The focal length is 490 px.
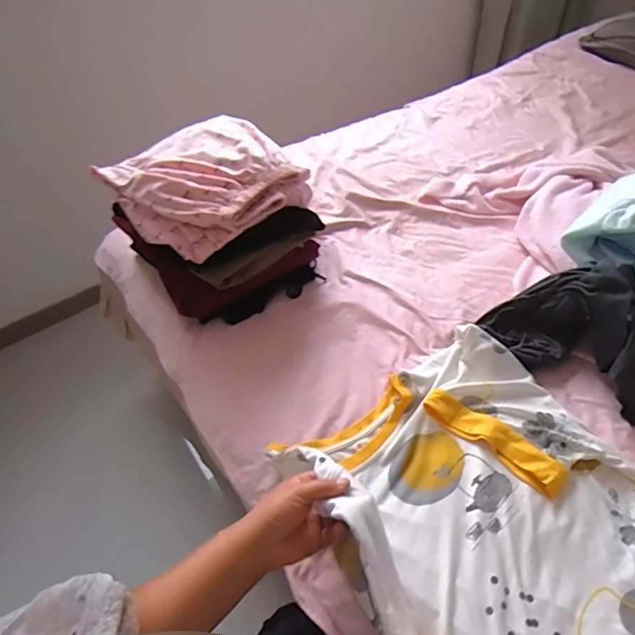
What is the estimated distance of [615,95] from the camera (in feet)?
4.12

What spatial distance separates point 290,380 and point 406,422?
186 mm

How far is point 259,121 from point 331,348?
1.39 meters

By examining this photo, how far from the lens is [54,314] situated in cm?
152.6

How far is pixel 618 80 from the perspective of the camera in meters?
1.30

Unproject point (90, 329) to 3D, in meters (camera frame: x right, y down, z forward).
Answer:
(-0.716, 0.038, 1.588)

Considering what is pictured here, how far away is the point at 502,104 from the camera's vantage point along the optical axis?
123.7 cm

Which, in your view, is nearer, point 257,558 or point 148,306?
point 257,558

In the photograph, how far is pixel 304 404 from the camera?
0.70 meters

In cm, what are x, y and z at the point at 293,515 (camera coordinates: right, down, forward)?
(-2.2, 19.4, 47.8)

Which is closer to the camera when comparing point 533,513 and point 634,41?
point 533,513

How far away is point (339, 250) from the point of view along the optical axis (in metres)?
0.89

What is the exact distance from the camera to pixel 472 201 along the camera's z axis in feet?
3.12

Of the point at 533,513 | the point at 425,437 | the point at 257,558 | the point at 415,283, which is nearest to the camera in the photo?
the point at 257,558

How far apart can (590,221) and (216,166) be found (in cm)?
56.6

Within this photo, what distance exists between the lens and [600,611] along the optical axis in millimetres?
497

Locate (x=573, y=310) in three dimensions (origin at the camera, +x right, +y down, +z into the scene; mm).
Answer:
(364, -10, 670)

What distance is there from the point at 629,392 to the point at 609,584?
0.23 metres

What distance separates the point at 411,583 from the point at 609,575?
21.9cm

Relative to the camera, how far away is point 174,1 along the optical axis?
1.40 metres

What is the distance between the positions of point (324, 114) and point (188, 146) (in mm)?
1315

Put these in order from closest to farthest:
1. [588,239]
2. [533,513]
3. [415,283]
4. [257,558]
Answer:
[257,558]
[533,513]
[588,239]
[415,283]

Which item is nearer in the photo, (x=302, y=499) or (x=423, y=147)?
(x=302, y=499)
